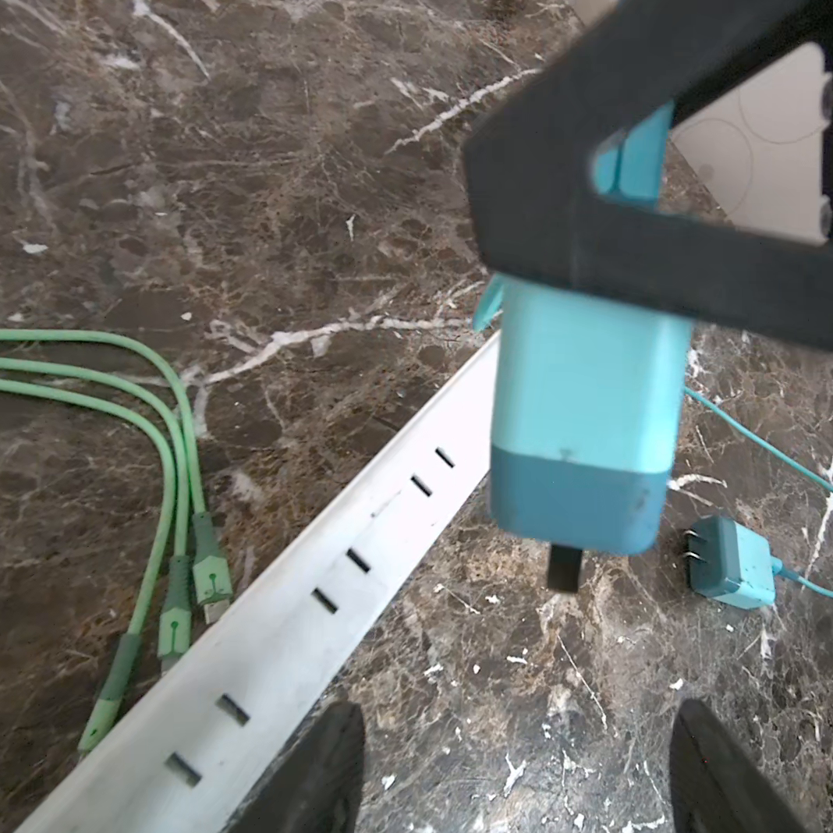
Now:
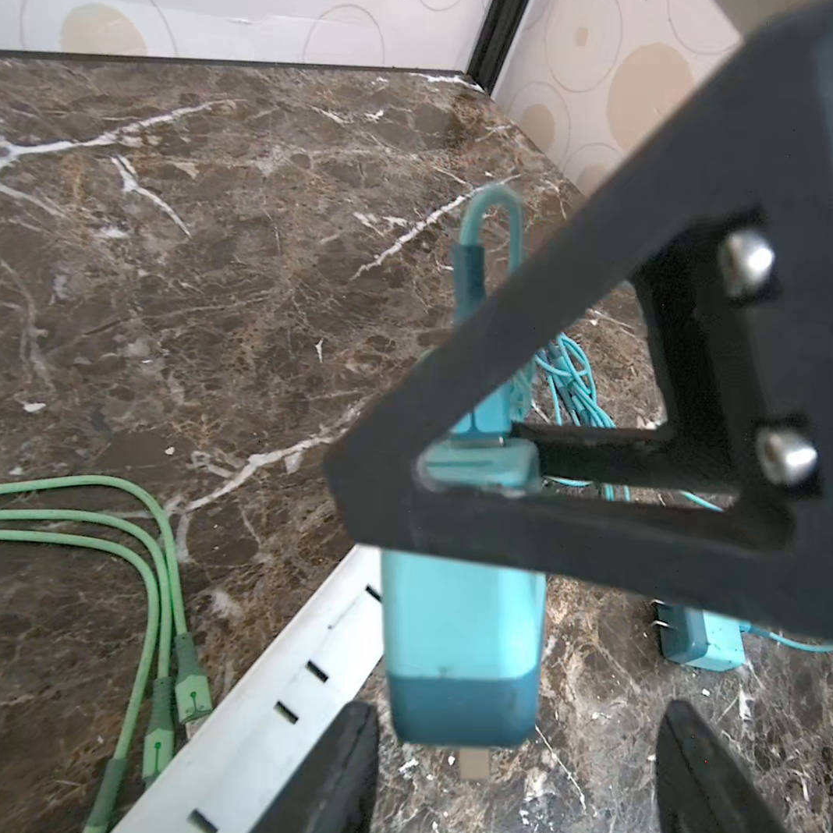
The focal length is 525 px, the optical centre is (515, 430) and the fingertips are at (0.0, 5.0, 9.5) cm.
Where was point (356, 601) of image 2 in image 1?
[402, 491]
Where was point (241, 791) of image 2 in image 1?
[275, 679]
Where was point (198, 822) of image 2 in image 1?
[228, 707]
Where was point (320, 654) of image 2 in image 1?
[361, 543]
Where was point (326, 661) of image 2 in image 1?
[368, 550]
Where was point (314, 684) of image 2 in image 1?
[355, 574]
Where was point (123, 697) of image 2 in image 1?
[137, 572]
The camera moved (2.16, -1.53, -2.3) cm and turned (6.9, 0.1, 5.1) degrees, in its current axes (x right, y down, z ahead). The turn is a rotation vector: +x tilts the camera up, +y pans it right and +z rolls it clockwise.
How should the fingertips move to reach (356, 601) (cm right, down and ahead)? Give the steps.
In image 1: (402, 491)
Lens distortion: small
With the camera's turn undone = (402, 491) rotated by (-6.9, -0.1, -5.1) degrees = (407, 566)
Disparity in x = 407 − 356 = 51 px
Pixels from centre = 407 − 515 = -108 px
Depth = (focal length × move right − pixels from centre × move ahead) ÷ disparity = (525 × 2.16 − (-108) × (-2.3)) ÷ 51 = (1134 − 248.4) ÷ 51 = 885.6 ÷ 51 = 17.4 cm
Right of the camera ≈ -5.2 cm
Down from the camera ≈ 5.3 cm
From the fingertips = (right, down, depth) − fingertips = (-5.2, 5.3, 17.4) − (0.0, 5.0, 9.5) = (-5.2, 0.3, 7.9) cm
Would the fingertips close on that exact spot? no
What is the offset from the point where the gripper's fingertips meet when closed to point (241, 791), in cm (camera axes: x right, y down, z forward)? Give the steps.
In image 1: (275, 679)
Lens distortion: small
With the camera's turn undone = (275, 679) rotated by (-6.9, -0.1, -5.1) degrees = (284, 784)
Disparity in x = 284 − 241 = 43 px
Pixels from centre = 284 − 515 = -231 px
Depth = (focal length × move right − pixels from centre × move ahead) ÷ disparity = (525 × 2.16 − (-231) × (-2.3)) ÷ 43 = (1134 − 531.3) ÷ 43 = 602.7 ÷ 43 = 14.0 cm
Right of the camera ≈ -7.4 cm
Down from the camera ≈ 9.1 cm
From the fingertips = (right, down, depth) − fingertips = (-7.4, 9.1, 14.0) − (0.0, 5.0, 9.5) = (-7.4, 4.1, 4.5) cm
Would the fingertips close on that exact spot? no
